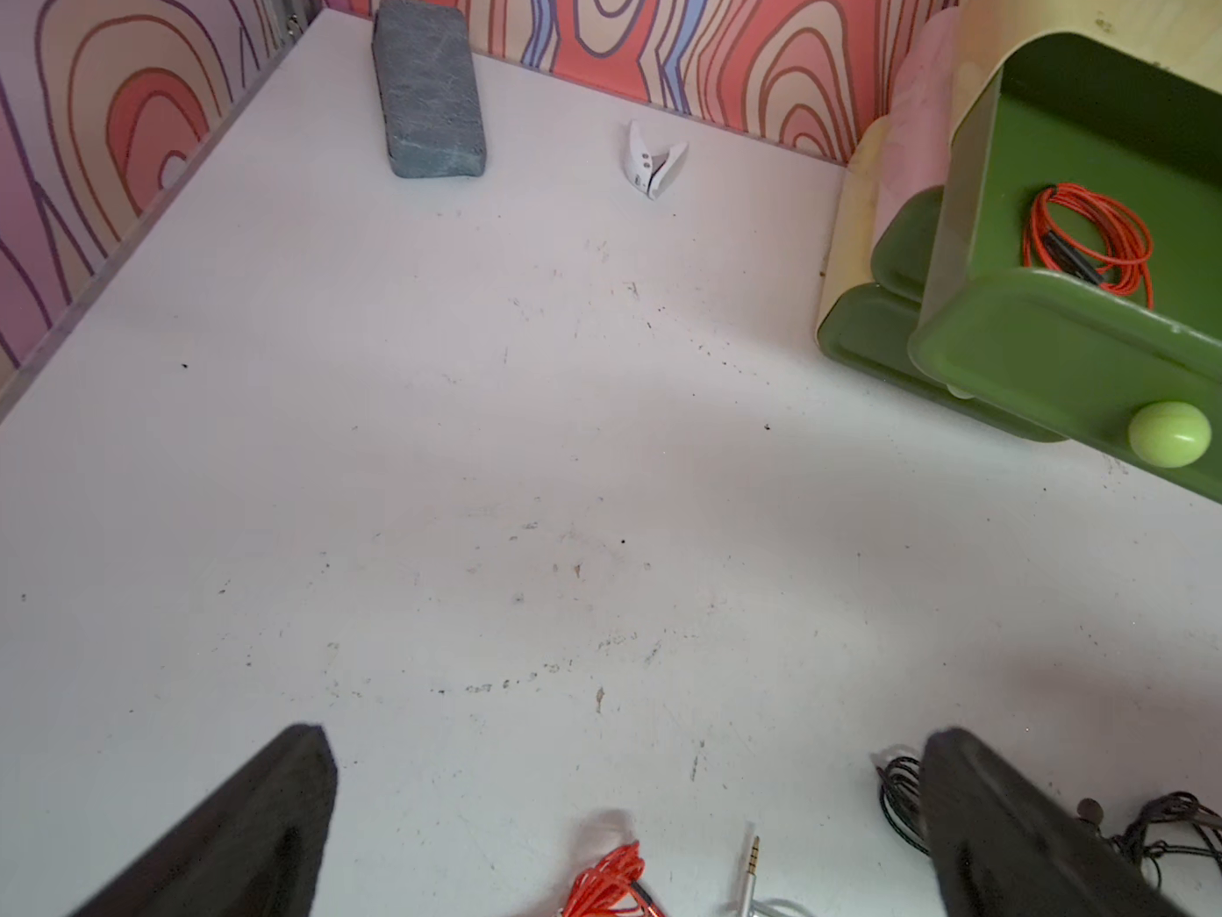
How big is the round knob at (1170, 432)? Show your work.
Actual span ≈ 2.4 cm
Edge pixels: (1170, 401), (1170, 468)
Apparent span = 468 - 401 = 67 px
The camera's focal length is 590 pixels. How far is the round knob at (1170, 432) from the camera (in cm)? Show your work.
Depth = focal length · actual span / apparent span = 590 · 2.4 / 67 = 21.1 cm
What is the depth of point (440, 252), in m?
0.408
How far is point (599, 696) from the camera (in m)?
0.297
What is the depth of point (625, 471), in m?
0.358
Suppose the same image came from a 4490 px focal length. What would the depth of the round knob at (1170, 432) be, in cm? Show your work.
Depth = focal length · actual span / apparent span = 4490 · 2.4 / 67 = 160.8 cm
